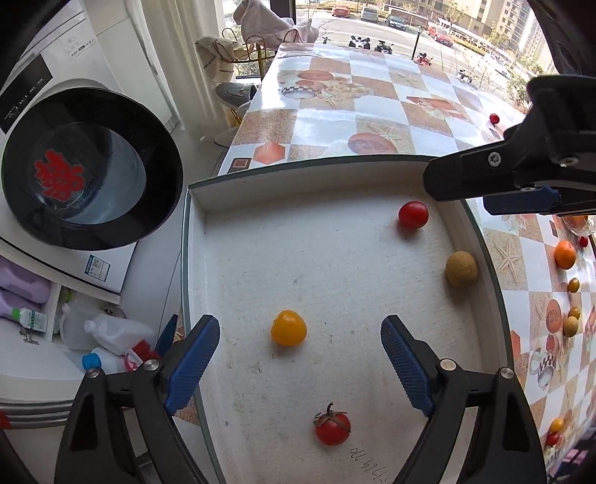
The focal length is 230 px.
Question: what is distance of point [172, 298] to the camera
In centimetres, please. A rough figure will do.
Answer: Maybe 70cm.

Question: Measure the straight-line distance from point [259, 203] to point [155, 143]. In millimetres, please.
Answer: 315mm or so.

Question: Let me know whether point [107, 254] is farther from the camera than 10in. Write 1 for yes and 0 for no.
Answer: 1

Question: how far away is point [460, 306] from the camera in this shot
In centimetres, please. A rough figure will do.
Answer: 15cm, roughly.

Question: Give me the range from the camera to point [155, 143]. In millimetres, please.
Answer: Estimated at 322mm.

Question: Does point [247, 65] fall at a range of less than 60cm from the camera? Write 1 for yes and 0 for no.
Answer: 0

